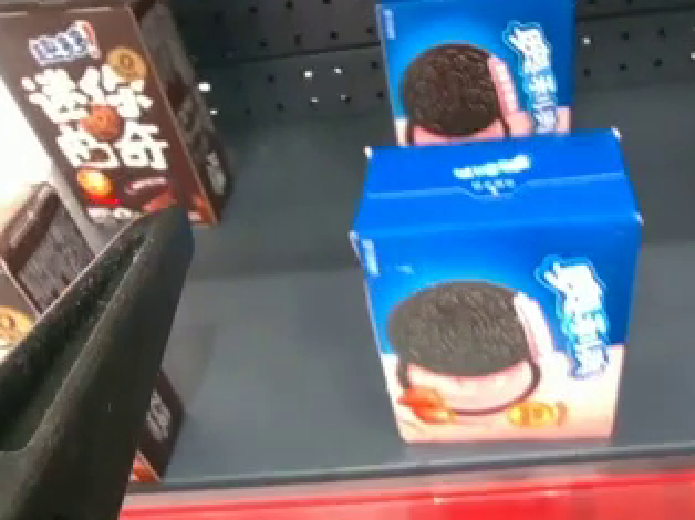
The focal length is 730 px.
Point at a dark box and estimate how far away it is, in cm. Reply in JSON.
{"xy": [85, 43], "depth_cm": 39.5}
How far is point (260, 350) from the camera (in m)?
0.396
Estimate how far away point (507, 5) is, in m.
0.359
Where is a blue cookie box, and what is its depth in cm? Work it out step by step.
Pixel: (457, 3)
Edge pixels: (381, 43), (574, 43)
Apparent span = 574 - 381 = 193 px
Real span ≈ 9.9 cm
Distance = focal length * real span / apparent span = 730 * 9.9 / 193 = 37.4 cm
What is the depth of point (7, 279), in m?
0.245
